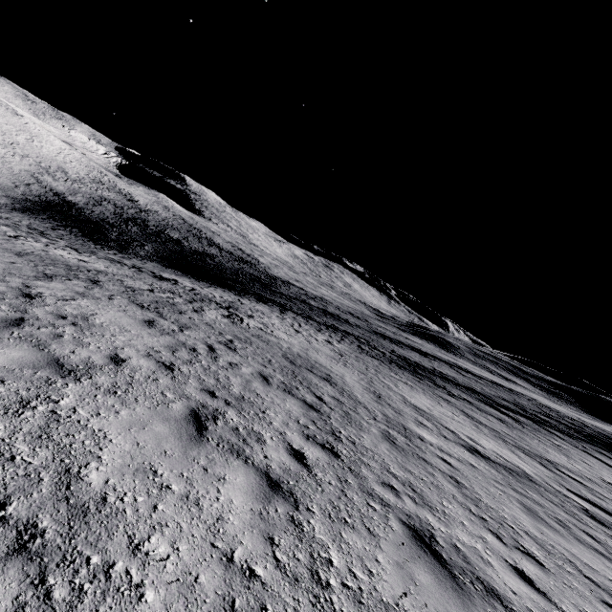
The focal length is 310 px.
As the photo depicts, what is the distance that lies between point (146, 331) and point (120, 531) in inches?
273

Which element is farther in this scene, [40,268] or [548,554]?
[40,268]

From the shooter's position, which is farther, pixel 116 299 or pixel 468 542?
pixel 116 299

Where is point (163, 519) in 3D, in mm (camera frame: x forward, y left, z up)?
(3156, 1475, -2204)

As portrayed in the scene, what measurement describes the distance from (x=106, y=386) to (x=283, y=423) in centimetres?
350

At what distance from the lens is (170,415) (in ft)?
16.8

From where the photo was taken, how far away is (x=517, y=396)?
35.6 m

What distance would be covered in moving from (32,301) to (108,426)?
5.38m

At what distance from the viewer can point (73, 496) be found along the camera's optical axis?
2.97 m

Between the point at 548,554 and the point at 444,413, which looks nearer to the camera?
the point at 548,554

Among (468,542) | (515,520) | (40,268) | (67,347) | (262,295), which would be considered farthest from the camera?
(262,295)

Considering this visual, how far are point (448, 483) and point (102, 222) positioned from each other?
263ft

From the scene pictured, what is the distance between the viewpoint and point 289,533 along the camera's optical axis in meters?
3.74

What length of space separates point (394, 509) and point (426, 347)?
61188 mm

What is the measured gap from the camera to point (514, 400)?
106 feet

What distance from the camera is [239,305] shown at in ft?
90.4

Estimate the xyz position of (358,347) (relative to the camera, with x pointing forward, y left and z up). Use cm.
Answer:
(3034, -517, -412)

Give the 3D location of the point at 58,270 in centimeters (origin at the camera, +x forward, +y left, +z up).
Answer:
(1209, 977, 142)

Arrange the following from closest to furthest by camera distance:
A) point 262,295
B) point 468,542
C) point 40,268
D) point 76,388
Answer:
point 76,388
point 468,542
point 40,268
point 262,295

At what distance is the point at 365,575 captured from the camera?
362 centimetres

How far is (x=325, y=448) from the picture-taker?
6398 mm

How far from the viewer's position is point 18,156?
7219 centimetres

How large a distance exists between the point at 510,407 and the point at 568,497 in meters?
18.0
